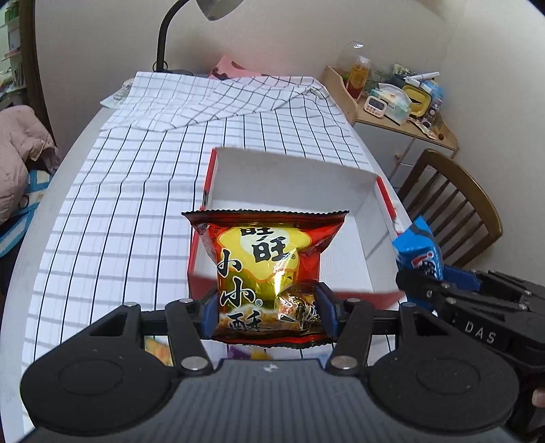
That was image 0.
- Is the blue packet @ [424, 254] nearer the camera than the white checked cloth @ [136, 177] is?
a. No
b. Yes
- b. Yes
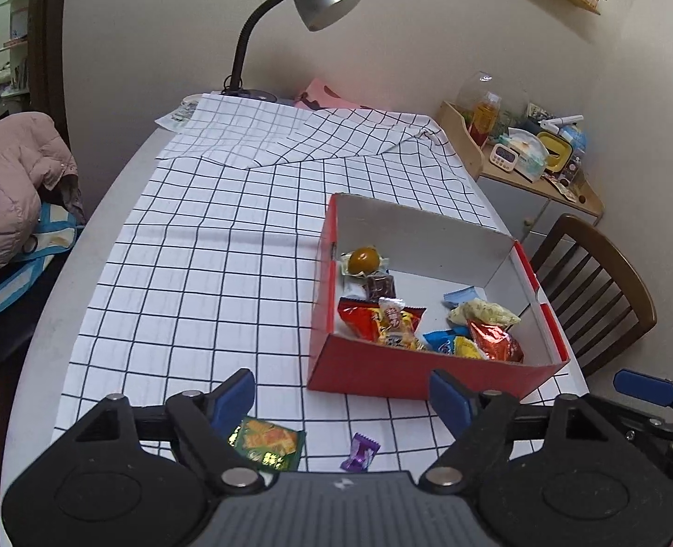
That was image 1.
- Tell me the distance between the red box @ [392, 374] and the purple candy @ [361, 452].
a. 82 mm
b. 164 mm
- a. 82 mm
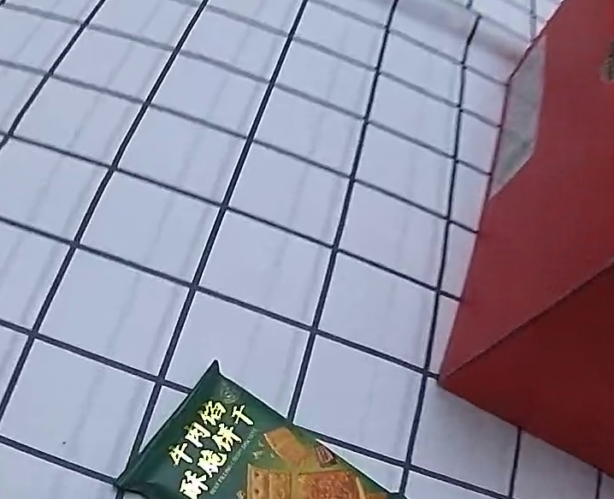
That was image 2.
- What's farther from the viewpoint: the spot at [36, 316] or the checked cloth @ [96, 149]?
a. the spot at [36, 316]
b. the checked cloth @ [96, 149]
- b. the checked cloth @ [96, 149]
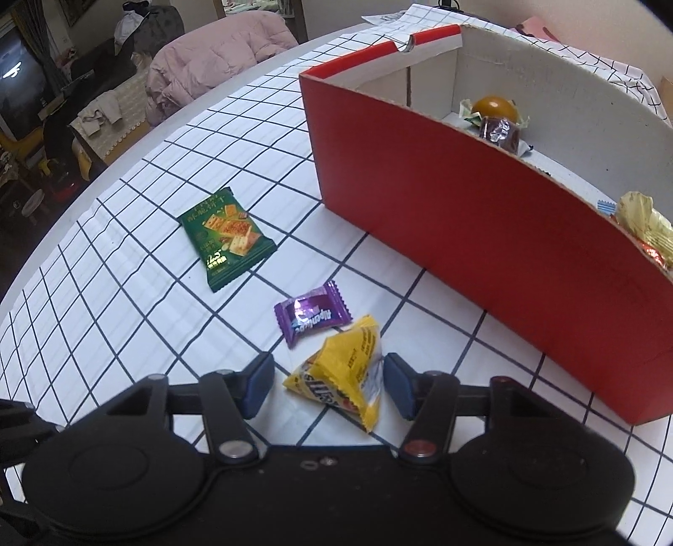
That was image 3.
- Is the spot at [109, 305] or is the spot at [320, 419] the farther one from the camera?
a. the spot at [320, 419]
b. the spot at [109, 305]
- b. the spot at [109, 305]
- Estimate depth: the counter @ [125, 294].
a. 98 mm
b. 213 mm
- b. 213 mm
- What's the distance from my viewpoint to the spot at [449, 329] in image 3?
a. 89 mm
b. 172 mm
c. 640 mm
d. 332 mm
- b. 172 mm
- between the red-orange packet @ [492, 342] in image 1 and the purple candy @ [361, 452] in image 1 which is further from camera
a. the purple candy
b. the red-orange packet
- b. the red-orange packet
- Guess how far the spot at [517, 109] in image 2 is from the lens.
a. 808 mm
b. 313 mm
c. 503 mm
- b. 313 mm
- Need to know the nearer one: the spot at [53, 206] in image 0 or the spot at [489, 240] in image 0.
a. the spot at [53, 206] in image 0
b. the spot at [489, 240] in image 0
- a. the spot at [53, 206] in image 0
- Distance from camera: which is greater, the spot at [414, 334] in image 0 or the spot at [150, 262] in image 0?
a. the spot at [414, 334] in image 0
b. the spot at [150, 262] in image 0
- b. the spot at [150, 262] in image 0
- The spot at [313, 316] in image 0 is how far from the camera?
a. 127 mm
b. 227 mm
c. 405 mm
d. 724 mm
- a. 127 mm
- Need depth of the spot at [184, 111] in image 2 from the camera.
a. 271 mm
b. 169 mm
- a. 271 mm
